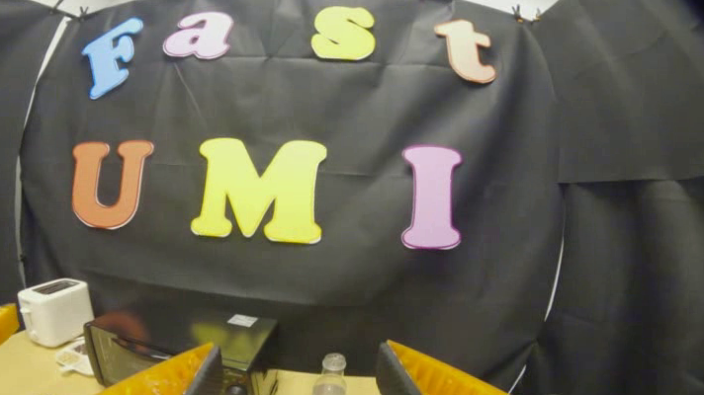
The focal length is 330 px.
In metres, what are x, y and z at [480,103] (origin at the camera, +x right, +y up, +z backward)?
(0.391, 0.323, -0.859)

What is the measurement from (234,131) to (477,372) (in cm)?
107.7

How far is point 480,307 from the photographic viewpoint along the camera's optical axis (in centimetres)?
79.7

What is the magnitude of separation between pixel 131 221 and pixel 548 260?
1246 mm

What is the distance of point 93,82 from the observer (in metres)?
0.743

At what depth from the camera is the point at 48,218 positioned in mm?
697

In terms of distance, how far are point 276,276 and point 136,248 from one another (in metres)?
0.421

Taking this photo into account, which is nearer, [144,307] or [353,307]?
[144,307]

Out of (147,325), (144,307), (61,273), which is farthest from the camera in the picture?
(61,273)

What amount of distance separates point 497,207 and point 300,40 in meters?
0.785

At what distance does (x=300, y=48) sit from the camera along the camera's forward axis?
840 millimetres

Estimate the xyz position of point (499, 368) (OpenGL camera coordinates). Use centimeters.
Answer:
(50.1, -58.4, -78.6)

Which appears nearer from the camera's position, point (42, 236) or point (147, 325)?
point (147, 325)

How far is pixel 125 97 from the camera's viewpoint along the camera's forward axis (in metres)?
0.761

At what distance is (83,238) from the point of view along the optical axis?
715mm

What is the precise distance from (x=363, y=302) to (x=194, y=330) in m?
0.434

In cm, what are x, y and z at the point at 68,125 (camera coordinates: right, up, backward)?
(-93.0, 31.7, -72.5)

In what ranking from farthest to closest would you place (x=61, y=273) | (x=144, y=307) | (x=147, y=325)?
(x=61, y=273) → (x=144, y=307) → (x=147, y=325)

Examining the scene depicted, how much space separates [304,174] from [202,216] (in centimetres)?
30.1

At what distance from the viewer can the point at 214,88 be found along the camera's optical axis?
80.4cm

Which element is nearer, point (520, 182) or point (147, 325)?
point (147, 325)

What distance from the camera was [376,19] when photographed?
2.880ft

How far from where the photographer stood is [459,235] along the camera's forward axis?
810 millimetres
